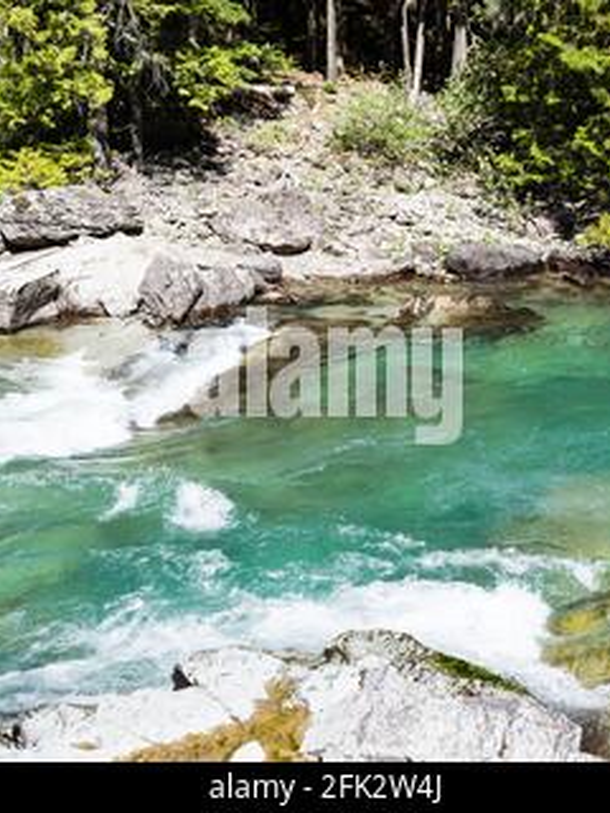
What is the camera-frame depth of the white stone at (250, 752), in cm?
702.3
